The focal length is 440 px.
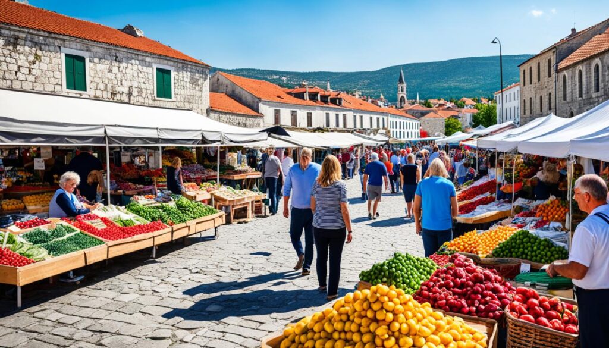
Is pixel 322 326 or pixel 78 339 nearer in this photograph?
pixel 322 326

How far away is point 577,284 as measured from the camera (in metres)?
3.41

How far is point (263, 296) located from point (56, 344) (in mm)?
2568

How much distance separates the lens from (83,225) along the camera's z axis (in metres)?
7.54

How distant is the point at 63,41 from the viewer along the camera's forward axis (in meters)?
17.5

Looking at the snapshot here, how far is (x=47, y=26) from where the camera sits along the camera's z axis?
1731cm

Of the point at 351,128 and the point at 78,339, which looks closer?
the point at 78,339

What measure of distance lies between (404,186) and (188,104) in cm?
1499

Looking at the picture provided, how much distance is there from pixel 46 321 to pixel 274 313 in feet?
9.11

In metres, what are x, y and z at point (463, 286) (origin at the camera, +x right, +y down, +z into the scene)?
(1.63, 1.15, 4.47)

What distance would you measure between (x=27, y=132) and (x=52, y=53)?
38.0ft

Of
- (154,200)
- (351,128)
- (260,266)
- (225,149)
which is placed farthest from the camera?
(351,128)

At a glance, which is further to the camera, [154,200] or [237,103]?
[237,103]

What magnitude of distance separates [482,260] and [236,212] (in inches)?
333

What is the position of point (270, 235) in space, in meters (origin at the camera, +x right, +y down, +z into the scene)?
(-0.80, 1.48, 10.47)

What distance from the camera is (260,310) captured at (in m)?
5.66

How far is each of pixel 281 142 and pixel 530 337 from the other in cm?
1660

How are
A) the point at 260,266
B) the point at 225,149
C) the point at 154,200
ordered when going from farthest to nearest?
the point at 225,149, the point at 154,200, the point at 260,266

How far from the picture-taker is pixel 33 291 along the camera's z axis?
21.3ft

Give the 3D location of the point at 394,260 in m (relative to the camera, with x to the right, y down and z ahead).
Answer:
(1.02, 0.99, 5.00)

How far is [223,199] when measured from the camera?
12172 millimetres

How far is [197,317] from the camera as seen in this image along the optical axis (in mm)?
5465

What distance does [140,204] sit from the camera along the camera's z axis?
32.8ft
